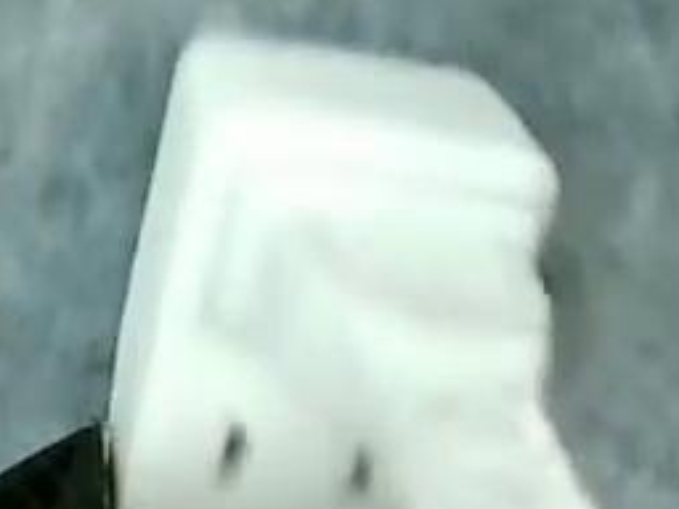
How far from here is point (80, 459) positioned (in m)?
0.118

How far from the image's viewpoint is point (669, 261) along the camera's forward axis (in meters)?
0.124

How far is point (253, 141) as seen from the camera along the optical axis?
9.2 cm

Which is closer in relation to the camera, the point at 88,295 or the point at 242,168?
the point at 242,168

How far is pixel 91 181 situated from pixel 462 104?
0.034 meters

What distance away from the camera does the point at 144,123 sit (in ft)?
0.349

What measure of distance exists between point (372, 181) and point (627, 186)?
3.5cm

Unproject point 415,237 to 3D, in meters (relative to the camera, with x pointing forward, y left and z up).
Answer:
(0.094, -0.006, 0.001)

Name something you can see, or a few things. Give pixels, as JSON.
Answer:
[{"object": "white plug", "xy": [462, 433]}]

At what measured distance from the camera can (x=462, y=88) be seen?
103 mm

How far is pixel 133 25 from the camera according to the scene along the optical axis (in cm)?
10.1

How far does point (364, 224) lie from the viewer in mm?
93

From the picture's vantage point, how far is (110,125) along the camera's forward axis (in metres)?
0.106

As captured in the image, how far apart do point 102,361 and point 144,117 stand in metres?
0.028

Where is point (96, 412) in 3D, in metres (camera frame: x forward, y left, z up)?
(0.123, 0.025, -0.017)

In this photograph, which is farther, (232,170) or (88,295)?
(88,295)

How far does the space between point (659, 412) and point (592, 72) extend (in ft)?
0.140
